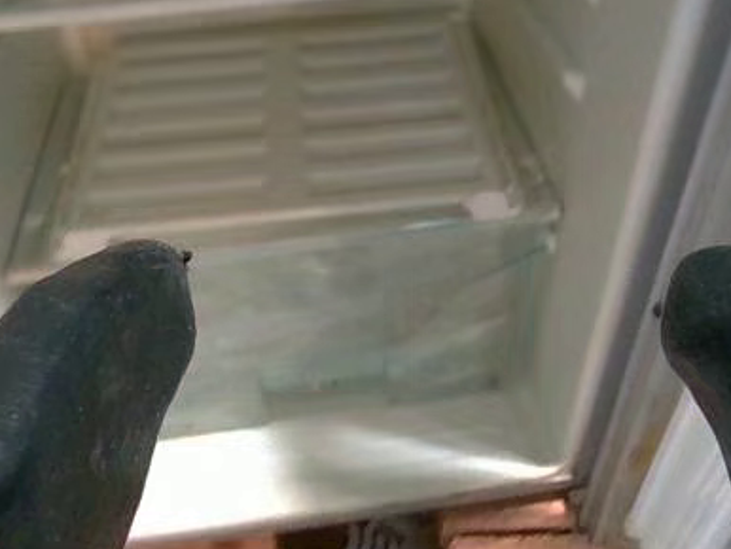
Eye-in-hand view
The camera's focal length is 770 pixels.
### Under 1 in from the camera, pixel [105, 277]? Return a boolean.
False

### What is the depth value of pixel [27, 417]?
Roughly 2.5 in

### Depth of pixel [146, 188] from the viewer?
Roughly 21.0 in

